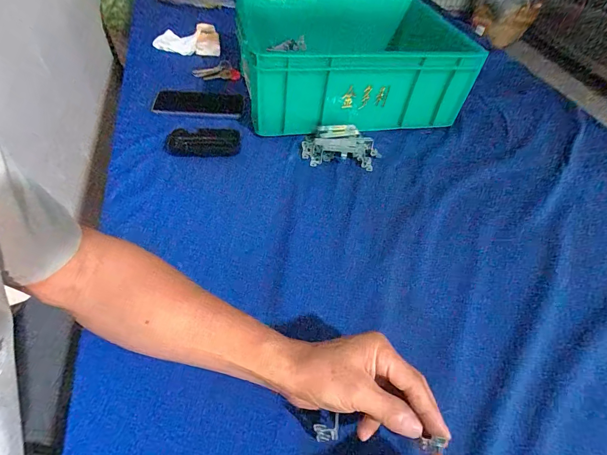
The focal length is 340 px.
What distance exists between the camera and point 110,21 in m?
1.31

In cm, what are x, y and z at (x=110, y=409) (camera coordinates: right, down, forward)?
(-18.7, 17.6, 33.1)

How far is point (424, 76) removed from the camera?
58.3 centimetres

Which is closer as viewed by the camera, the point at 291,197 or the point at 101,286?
the point at 101,286

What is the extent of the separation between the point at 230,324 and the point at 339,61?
42.8 cm

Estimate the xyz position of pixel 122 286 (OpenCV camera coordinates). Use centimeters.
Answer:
(-17.1, 5.6, 32.2)

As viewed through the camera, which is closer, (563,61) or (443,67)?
(443,67)

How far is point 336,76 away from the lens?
0.58 meters

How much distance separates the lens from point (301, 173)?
0.58 m

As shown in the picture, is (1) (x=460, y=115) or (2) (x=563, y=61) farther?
(2) (x=563, y=61)

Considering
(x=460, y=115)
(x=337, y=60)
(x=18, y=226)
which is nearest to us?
(x=18, y=226)

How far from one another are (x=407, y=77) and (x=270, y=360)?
1.656ft

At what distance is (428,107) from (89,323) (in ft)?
2.02

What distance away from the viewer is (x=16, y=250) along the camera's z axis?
0.833ft

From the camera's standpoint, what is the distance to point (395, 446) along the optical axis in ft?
1.00

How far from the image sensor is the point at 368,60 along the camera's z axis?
0.53m

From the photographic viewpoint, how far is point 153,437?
32.7 centimetres

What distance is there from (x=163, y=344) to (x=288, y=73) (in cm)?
41.2

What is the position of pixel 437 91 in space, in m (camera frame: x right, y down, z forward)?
(0.239, -0.242, 0.610)

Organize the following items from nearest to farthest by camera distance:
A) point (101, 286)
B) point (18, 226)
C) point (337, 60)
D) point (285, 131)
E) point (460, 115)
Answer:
point (18, 226)
point (101, 286)
point (337, 60)
point (285, 131)
point (460, 115)

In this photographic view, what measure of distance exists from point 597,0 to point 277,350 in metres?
2.87

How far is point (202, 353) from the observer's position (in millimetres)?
314

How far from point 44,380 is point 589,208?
2.688ft
